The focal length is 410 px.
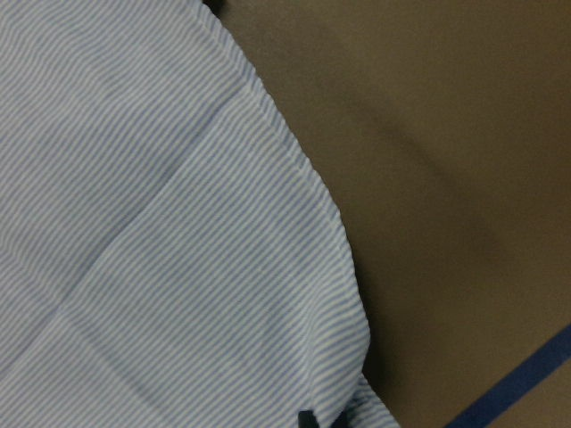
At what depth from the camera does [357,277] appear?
170mm

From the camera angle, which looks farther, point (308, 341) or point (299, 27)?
point (299, 27)

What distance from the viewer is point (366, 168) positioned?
0.17m

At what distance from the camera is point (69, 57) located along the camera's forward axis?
0.19 m

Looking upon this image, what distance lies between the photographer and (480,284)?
0.536 feet

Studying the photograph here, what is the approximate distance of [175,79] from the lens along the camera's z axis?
6.94 inches

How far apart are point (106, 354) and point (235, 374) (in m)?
0.06

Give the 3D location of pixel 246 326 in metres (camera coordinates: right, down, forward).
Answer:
(-0.016, 0.046, 0.167)

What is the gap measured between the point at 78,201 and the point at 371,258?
128mm

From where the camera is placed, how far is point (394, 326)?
167mm

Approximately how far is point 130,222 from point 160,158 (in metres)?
0.03

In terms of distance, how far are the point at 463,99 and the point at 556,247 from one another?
68 millimetres

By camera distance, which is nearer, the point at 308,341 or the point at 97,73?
the point at 308,341

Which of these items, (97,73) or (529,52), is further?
(97,73)

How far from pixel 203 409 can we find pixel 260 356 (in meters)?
0.03

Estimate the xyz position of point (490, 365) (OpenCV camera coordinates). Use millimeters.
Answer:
(80, 60, 162)

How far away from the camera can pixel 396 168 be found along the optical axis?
0.17 meters

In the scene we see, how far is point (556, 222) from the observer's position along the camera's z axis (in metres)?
0.16

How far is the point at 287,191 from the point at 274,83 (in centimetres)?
5.0

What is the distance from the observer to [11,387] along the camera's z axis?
18.5cm

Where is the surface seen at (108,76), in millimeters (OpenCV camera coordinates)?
(-79, -61, 183)
